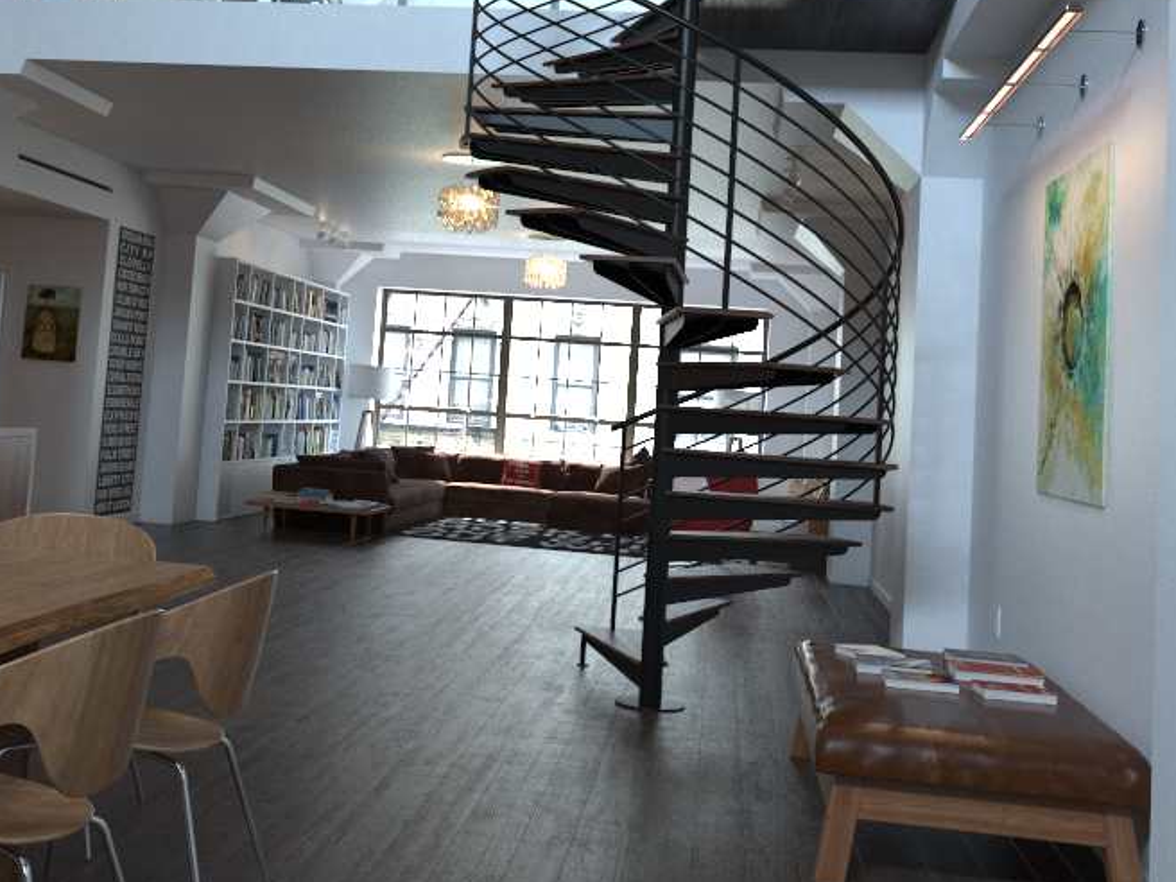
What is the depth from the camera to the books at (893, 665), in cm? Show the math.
Opposite edges: (854, 664), (932, 667)
Actual span across the line of sight ≈ 26.4 cm
Apparent span = sqrt((932 - 854)^2 + (667 - 664)^2) = 78 px
Focal length ≈ 1590 px
Depth = focal length * actual span / apparent span = 1590 * 26.4 / 78 = 538.2 cm
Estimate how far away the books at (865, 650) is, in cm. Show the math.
Opposite edges: (833, 650), (904, 653)
Actual span across the line of sight ≈ 25.3 cm
Apparent span = sqrt((904 - 833)^2 + (653 - 650)^2) = 71 px
Depth = focal length * actual span / apparent span = 1590 * 25.3 / 71 = 566.6 cm
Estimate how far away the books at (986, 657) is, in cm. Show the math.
Opposite edges: (942, 654), (1030, 664)
Actual span across the line of sight ≈ 31.5 cm
Apparent span = sqrt((1030 - 942)^2 + (664 - 654)^2) = 89 px
Depth = focal length * actual span / apparent span = 1590 * 31.5 / 89 = 562.8 cm
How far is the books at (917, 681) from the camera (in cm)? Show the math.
Opposite edges: (882, 679), (960, 685)
Actual span across the line of sight ≈ 24.9 cm
Apparent span = sqrt((960 - 882)^2 + (685 - 679)^2) = 78 px
Depth = focal length * actual span / apparent span = 1590 * 24.9 / 78 = 507.6 cm
